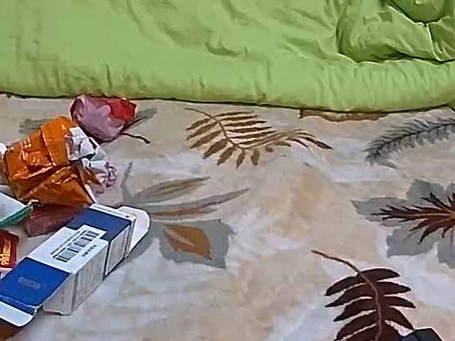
the blue-and-white box width estimate	41 millimetres
closer to viewer the orange wrapper vs the blue-and-white box	the blue-and-white box
